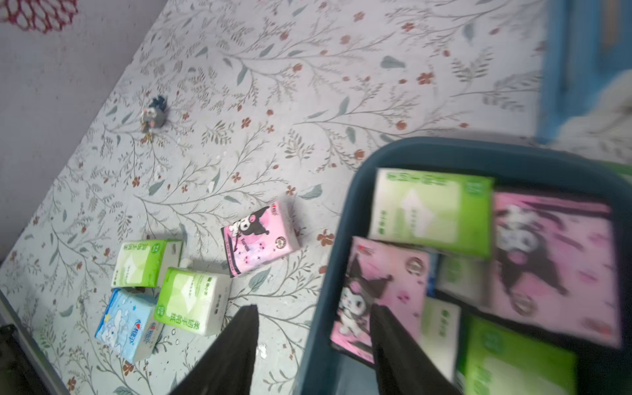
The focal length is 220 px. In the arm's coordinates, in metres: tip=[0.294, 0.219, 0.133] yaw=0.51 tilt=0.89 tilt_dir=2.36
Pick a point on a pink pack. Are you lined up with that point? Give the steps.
Pink pack: at (260, 237)
Going straight down, the gripper lands at: (343, 308)
Gap right in the picture ~ -0.087 m
Gap up in the picture ~ 0.056 m
Picture right, in the arm's axes = (cos(yaw), sin(yaw)) = (cos(0.51), sin(0.51)) = (0.873, 0.488)
Picture up, in the arm's axes = (-sin(yaw), cos(yaw)) = (-0.488, 0.873)
Move = gap right * picture right + gap up * picture up = -0.087 * (0.873, 0.488) + 0.056 * (-0.488, 0.873) = (-0.103, 0.006) m
New position = tip + move = (0.294, 0.219) + (-0.103, 0.006) = (0.191, 0.225) m
Distance to move = sqrt((-0.103)**2 + 0.006**2) = 0.103 m
Lined up (within 0.02 m)? 0.103 >= 0.02, so no
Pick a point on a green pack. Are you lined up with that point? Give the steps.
Green pack: at (431, 209)
Going straight down, the gripper lands at: (343, 308)
Gap right in the picture ~ 0.063 m
Gap up in the picture ~ 0.059 m
Picture right, in the arm's axes = (cos(yaw), sin(yaw)) = (cos(0.51), sin(0.51)) = (0.873, 0.488)
Picture up, in the arm's axes = (-sin(yaw), cos(yaw)) = (-0.488, 0.873)
Move = gap right * picture right + gap up * picture up = 0.063 * (0.873, 0.488) + 0.059 * (-0.488, 0.873) = (0.026, 0.082) m
New position = tip + move = (0.294, 0.219) + (0.026, 0.082) = (0.320, 0.301) m
Distance to move = sqrt(0.026**2 + 0.082**2) = 0.086 m
Lined up (within 0.02 m)? 0.086 >= 0.02, so no
